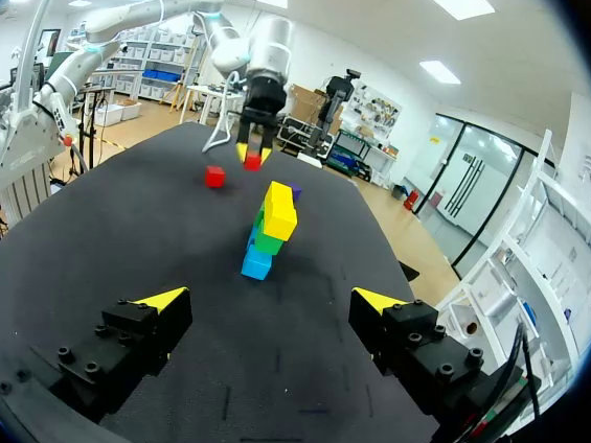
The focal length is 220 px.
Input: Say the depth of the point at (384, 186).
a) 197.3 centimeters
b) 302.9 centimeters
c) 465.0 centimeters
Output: c
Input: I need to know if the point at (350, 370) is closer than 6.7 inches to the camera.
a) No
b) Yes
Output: a
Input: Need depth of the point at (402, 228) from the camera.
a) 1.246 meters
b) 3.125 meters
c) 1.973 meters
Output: b
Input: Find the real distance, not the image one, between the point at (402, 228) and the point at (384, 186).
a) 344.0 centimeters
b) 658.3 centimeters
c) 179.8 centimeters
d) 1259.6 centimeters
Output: c
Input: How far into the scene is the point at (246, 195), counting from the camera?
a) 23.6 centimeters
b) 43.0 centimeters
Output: b
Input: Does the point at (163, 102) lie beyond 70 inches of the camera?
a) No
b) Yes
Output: b
